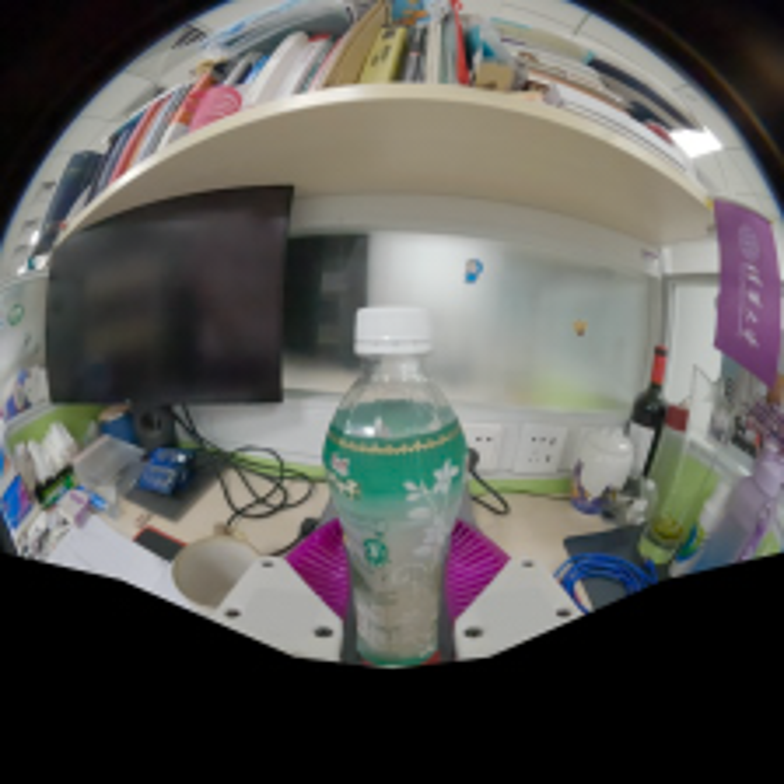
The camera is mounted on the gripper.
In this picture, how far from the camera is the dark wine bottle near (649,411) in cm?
36.0
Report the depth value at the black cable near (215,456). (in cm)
47.3
